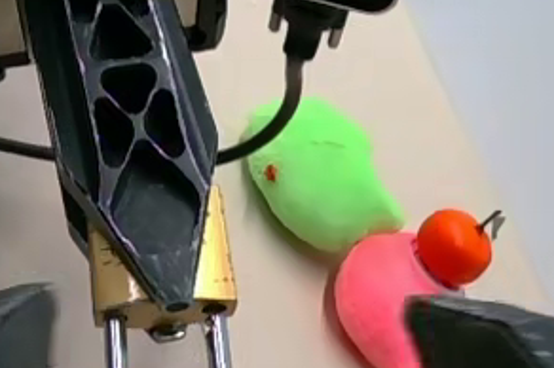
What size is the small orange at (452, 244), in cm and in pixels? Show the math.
Actual size ~ 4.2 cm
Opposite edges: (426, 218), (483, 274)
Size in the image = sqrt((483 - 426)**2 + (274 - 218)**2) = 80 px
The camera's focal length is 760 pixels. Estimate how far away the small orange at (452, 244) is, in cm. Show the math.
Depth = focal length * actual size / size in the image = 760 * 4.2 / 80 = 39.9 cm
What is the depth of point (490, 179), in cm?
68.1
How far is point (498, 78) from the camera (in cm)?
68.3
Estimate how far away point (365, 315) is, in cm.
39.9
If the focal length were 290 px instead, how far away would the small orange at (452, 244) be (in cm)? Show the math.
Depth = focal length * actual size / size in the image = 290 * 4.2 / 80 = 15.2 cm
